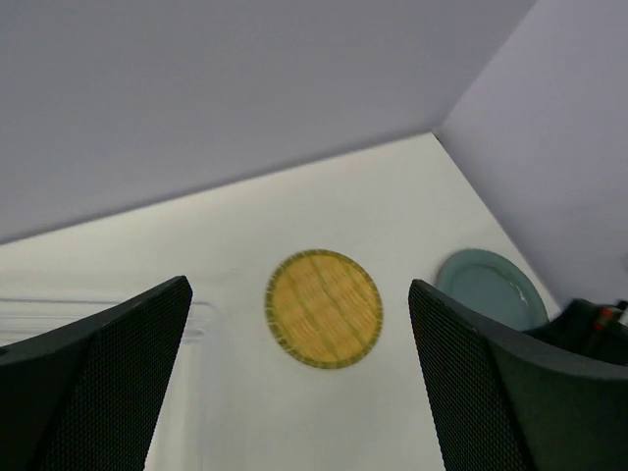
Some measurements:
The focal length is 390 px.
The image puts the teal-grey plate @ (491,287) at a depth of 67.1 centimeters.
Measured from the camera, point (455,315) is 10.3 centimeters away.
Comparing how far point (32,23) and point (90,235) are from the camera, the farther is point (90,235).
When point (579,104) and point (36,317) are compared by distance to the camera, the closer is point (36,317).
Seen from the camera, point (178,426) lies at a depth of 45.5 centimeters.
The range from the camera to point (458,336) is 9.9 centimeters.
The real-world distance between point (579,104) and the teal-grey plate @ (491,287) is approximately 32.7 centimeters.
